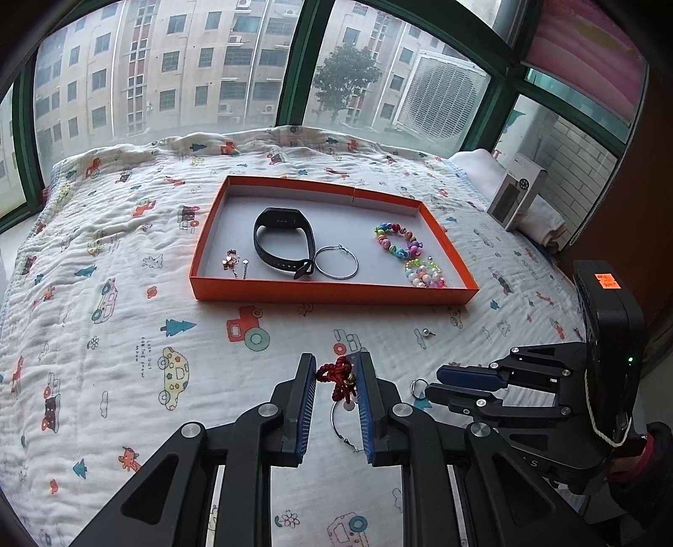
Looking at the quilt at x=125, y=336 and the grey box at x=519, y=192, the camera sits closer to the quilt.
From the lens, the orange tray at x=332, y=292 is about 230 millimeters away.
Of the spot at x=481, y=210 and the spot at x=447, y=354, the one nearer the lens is the spot at x=447, y=354.
